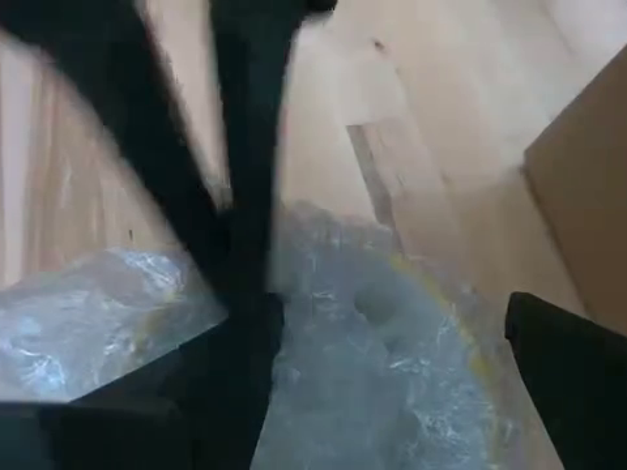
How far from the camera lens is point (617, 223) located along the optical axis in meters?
0.174

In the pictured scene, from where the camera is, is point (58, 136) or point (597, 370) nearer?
point (597, 370)

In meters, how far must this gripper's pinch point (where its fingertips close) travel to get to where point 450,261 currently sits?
0.124

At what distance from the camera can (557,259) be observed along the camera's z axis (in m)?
0.222

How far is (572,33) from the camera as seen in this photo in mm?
288

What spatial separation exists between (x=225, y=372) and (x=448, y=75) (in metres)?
0.254

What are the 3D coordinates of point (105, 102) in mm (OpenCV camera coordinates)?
(-36, -23, 76)

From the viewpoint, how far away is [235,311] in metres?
0.089

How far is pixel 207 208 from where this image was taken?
83mm

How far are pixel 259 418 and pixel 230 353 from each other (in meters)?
0.023

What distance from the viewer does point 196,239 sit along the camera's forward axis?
3.30 inches

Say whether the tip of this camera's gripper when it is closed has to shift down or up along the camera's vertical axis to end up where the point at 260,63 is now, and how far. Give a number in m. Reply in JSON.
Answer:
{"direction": "up", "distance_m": 0.051}

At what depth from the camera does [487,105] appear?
259 mm

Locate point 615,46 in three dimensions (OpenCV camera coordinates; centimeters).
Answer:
(22.0, -13.8, 28.6)

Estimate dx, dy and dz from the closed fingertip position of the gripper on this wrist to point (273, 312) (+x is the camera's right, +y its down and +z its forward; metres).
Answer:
(-0.030, -0.001, -0.011)

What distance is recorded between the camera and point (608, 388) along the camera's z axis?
66 mm

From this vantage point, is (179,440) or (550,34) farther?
(550,34)

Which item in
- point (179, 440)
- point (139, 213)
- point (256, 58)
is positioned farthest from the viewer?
point (139, 213)

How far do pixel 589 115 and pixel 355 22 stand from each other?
16.2cm

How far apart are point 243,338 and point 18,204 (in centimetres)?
19.4

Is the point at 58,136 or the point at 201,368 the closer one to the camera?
the point at 201,368

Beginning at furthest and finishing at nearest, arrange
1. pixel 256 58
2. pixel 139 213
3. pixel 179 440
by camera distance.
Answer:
pixel 139 213 → pixel 256 58 → pixel 179 440

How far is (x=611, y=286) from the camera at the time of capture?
0.608 ft

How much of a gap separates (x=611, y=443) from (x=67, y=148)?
25.7 centimetres

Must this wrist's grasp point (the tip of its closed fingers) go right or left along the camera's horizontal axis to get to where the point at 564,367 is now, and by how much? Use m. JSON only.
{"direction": "right", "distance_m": 0.028}

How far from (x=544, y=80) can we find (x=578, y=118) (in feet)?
0.319

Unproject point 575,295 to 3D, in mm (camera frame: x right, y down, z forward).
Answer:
(141, 33, 213)
